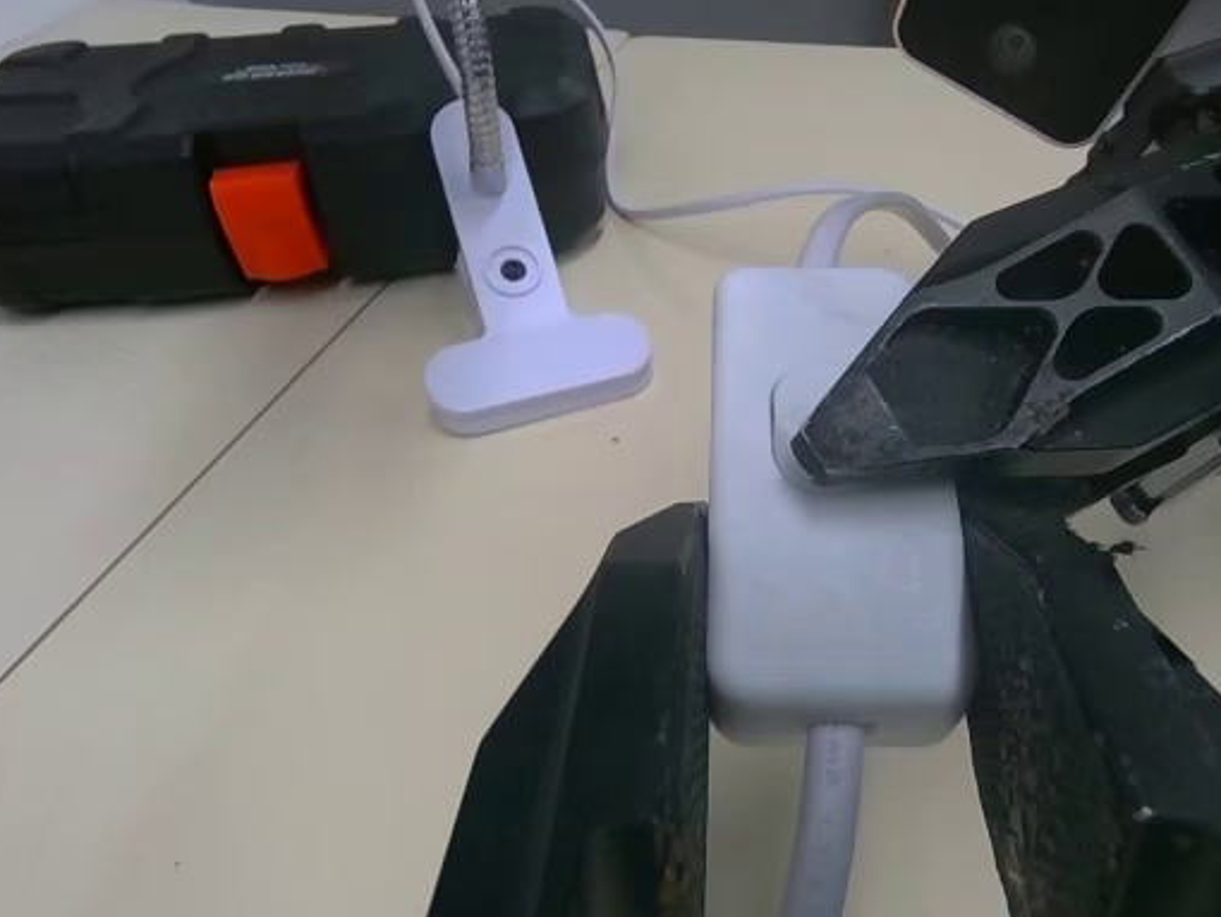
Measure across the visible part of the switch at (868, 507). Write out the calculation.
Actual size ≈ 2.2 cm
Edge pixels: (712, 507), (956, 507)
Size in the image = 956 − 712 = 244 px
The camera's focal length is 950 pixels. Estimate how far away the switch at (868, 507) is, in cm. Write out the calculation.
Depth = focal length × actual size / size in the image = 950 × 2.2 / 244 = 8.6 cm
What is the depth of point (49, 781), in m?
0.211
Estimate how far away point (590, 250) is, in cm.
38.2
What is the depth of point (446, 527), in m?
0.269
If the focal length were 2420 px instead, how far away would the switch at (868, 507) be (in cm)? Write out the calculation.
Depth = focal length × actual size / size in the image = 2420 × 2.2 / 244 = 21.8 cm
